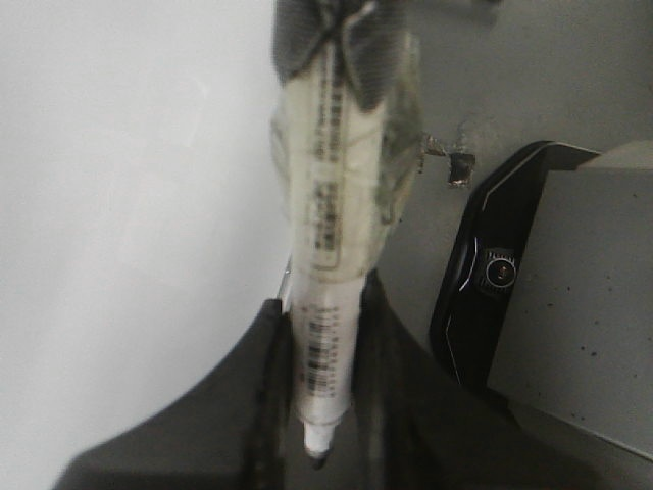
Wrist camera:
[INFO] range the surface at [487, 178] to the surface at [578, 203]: 30 cm
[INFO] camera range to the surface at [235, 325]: 32 cm
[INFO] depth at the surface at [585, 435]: 59 cm
